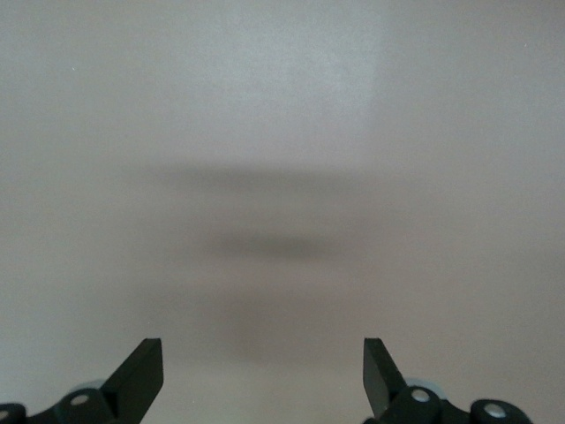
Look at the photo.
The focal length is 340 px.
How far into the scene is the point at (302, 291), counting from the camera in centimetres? about 52 centimetres
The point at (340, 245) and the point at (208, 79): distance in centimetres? about 29 centimetres
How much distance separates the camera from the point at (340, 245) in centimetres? about 50 centimetres
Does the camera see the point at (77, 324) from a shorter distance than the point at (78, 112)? no
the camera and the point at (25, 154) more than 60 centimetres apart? no
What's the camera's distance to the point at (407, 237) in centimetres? about 50 centimetres
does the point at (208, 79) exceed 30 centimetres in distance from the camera yes
